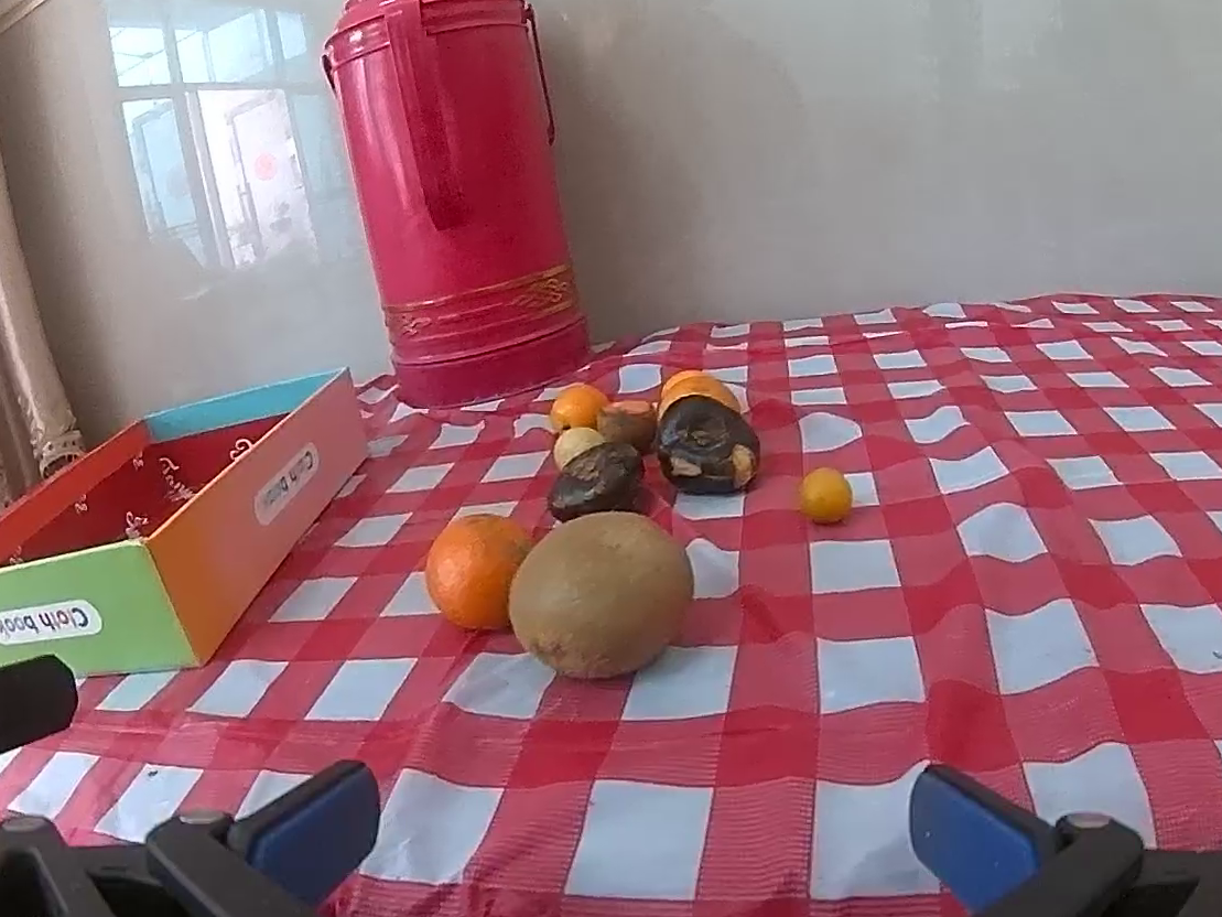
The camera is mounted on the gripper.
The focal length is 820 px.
> Suppose someone rolled the tiny yellow fruit at pixel (x=823, y=497) directly at the kiwi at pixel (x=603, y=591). Would it head toward the right or left of the photo?
Left
> Should a planner that only sees the left half of the picture be able to grasp the tiny yellow fruit at pixel (x=823, y=497)?
No
> In normalised coordinates running from -1 at the right edge to +1 at the left edge, is the cardboard box at pixel (x=131, y=561)'s horizontal coordinate positive or negative?
Positive
> To slide the cardboard box at pixel (x=131, y=561) away from the centre of the photo, which side of it should you push on, left or right?
Right
